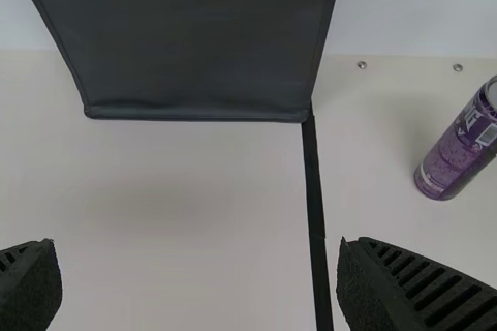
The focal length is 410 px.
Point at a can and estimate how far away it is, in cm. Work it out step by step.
Location: (460, 155)
Opposite edges: (458, 115), (495, 155)
Apparent size = √((495 − 458)² + (155 − 115)²) = 54 px
Real size ≈ 5.4 cm
Depth = focal length × real size ÷ apparent size = 410 × 5.4 ÷ 54 = 41.0 cm
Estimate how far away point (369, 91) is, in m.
0.568
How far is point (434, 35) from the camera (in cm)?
57.0
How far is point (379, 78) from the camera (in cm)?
57.9
